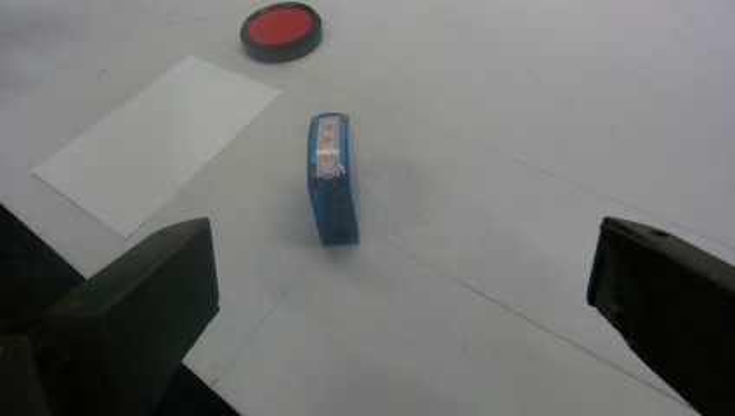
Which is the closer of the two, point x=26, y=144 or the blue stamp at pixel x=331, y=177?
[A] point x=26, y=144
[B] the blue stamp at pixel x=331, y=177
Answer: B
Of point x=292, y=297 and point x=385, y=141, which one is farther from the camera?
[A] point x=385, y=141
[B] point x=292, y=297
Answer: A
Does the camera see point x=435, y=167 from a shorter distance than point x=505, y=292?
[A] Yes
[B] No
Answer: B
Tell me if point x=678, y=49 is farther away than point x=612, y=151.
[A] No
[B] Yes
Answer: B
how far apart the blue stamp at pixel x=331, y=177 and point x=435, y=167
[A] 18 cm
[B] 5 cm
[C] 9 cm
Answer: C
Measure how far point x=26, y=144 and point x=292, y=297 are from each other.
[A] 24 cm
[B] 16 cm
Answer: A
